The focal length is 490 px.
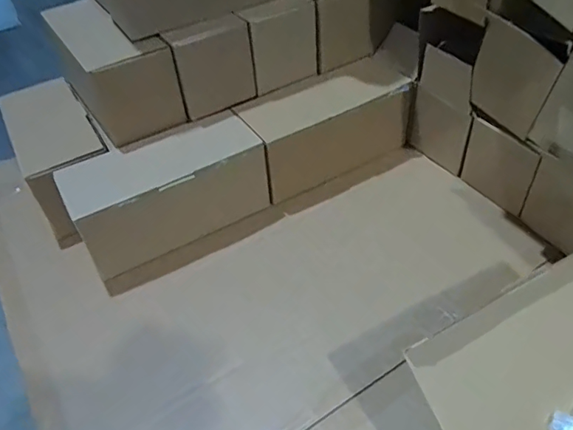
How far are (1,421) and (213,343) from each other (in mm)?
1126

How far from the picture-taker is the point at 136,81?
54.0 cm

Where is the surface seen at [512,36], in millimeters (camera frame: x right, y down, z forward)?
(223, -176, 479)

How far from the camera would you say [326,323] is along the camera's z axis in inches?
19.38

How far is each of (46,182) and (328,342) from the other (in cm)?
36.4

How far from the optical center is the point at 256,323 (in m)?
0.496

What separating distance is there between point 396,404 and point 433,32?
418 millimetres

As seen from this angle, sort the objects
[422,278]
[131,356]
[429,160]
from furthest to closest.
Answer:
[429,160] → [422,278] → [131,356]

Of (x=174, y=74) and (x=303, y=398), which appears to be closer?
(x=303, y=398)

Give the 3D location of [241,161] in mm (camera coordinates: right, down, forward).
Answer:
(-51, -61, 557)

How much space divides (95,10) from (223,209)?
1.363ft

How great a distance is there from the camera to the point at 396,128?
0.656 m

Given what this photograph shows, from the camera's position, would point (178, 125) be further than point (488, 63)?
Yes

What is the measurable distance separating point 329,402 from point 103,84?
39.5 centimetres

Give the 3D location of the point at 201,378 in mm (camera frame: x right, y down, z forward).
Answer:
(-80, 154, 458)

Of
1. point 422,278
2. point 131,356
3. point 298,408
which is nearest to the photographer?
point 298,408

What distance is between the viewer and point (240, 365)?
468 millimetres

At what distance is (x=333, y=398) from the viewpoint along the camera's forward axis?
43.6cm

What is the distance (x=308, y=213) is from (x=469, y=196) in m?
0.206

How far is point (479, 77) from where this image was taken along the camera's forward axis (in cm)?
53.9

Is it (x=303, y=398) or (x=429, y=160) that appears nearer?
(x=303, y=398)

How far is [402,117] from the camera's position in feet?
2.132

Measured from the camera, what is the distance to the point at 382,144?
0.659 metres
